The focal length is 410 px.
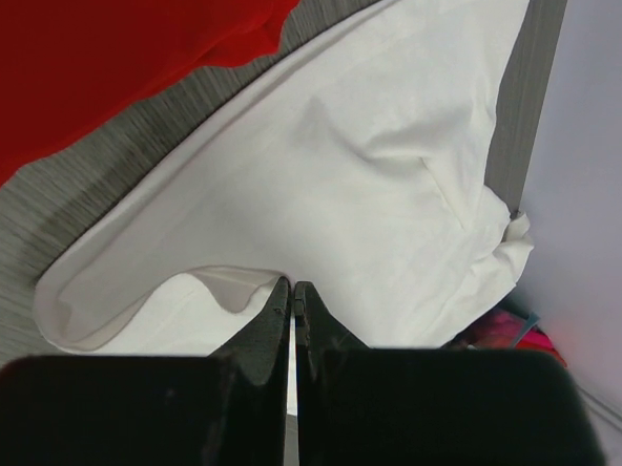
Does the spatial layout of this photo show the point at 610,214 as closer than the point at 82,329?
No

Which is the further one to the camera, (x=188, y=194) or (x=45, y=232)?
(x=188, y=194)

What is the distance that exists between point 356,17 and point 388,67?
4.1 centimetres

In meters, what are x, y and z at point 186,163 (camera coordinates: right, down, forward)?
(-0.056, -0.031, 0.184)

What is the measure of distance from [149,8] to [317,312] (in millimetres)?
93

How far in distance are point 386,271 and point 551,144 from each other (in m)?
0.257

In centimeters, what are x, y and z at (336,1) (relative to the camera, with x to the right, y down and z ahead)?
(1.2, -10.8, 19.1)

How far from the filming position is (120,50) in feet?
0.360

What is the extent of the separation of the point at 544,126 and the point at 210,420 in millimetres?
517

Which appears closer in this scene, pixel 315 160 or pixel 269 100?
pixel 269 100

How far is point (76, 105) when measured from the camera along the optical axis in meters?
0.110

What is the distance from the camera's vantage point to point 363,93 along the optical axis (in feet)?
0.770

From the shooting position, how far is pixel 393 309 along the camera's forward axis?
45.1cm

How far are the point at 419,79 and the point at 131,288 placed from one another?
0.209 meters

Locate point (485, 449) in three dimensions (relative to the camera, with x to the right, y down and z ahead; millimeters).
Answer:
(13, 16, 30)

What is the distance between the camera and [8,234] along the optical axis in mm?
150

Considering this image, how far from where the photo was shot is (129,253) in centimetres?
18.9

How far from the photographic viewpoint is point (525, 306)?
2.597 ft

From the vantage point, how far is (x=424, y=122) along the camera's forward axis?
285 mm

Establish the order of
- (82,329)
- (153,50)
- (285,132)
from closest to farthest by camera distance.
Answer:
(153,50), (82,329), (285,132)

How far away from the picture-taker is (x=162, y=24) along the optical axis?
0.373 ft

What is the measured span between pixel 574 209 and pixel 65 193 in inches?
21.93

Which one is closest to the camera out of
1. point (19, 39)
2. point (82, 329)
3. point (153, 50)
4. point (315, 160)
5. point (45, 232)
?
point (19, 39)
